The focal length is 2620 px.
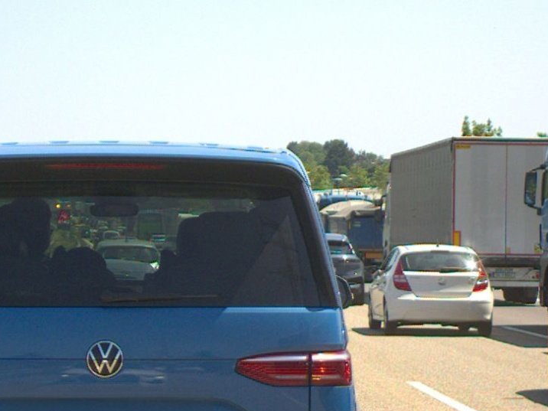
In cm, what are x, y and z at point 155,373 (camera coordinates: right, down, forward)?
(-41, 58, 912)

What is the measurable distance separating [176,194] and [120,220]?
0.73 feet

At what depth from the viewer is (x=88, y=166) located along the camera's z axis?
920 cm

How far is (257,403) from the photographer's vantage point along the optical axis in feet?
30.2

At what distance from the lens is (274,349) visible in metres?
9.21

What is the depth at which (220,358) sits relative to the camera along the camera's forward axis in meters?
9.19

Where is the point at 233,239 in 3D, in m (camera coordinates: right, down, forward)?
(-0.15, 0.12, 9.36)

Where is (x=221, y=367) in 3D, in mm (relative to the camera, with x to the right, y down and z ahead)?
(-185, 564, 9188)

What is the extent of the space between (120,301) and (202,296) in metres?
0.29

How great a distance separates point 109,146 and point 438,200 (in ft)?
197

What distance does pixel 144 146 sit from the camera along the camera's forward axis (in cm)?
981

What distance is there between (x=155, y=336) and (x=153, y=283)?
19cm

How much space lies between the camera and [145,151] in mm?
9662

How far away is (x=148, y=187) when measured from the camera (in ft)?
30.4

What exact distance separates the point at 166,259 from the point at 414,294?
3333cm

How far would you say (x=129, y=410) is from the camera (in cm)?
917

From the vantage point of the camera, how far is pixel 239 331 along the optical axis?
9183mm

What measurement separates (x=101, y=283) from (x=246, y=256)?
53cm
